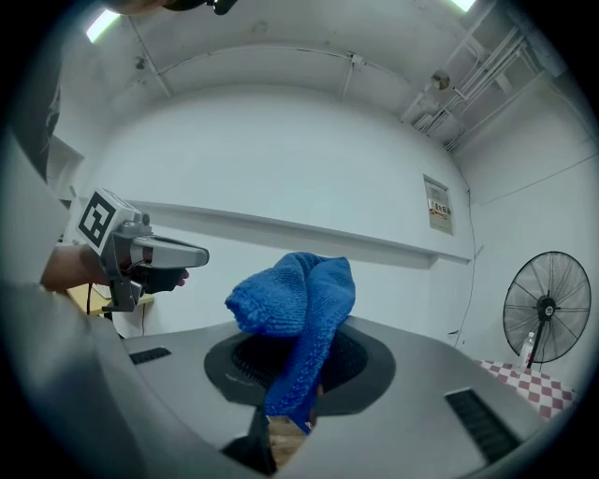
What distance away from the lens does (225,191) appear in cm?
80.7

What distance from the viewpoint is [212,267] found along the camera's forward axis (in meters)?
0.876

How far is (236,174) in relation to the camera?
83.2cm

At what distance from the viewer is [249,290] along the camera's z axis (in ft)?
0.243

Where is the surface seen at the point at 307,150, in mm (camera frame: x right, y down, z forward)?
(33, -640, 920)

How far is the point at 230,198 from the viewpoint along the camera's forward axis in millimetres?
803

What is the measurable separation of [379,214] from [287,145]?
81.9 cm

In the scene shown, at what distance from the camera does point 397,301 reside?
99.1 centimetres

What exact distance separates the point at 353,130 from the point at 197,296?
1814mm

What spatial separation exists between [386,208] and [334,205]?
0.404 meters

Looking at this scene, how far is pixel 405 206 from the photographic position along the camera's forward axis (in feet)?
3.145

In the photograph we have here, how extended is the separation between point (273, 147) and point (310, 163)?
290mm

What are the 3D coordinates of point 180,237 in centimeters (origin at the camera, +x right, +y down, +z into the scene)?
(-93.1, -1.2, 87.3)

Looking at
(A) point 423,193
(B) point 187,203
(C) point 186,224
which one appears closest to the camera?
(B) point 187,203

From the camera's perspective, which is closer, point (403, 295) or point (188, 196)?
point (188, 196)

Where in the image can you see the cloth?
(298,313)

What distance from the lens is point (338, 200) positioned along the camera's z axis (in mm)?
884
